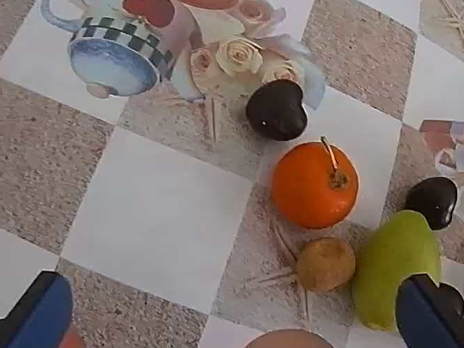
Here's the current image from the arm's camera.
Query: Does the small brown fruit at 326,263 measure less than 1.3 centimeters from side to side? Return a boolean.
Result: False
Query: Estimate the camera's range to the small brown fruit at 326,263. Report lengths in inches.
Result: 6.5 inches
